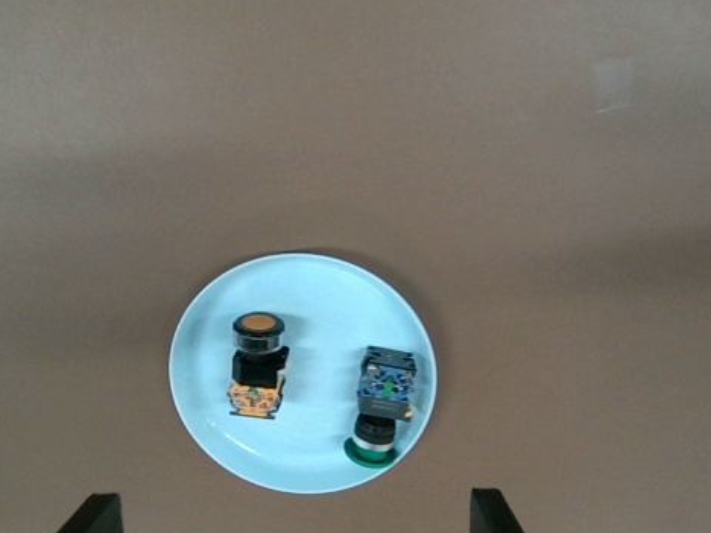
Question: 0.4 meters forward along the gripper axis — would that still leave it short of the pale blue plate near (338, 310)?
[1] No
[2] Yes
Answer: [1] No

Question: lateral offset of the pale blue plate near (338, 310) from the gripper fingers? No need to be exact.
Answer: 0.01 meters right

Question: Which vertical adjustment, up or down in the camera picture, aims the jaws straight at the pale blue plate near (338, 310)?
[1] up
[2] down
Answer: [1] up

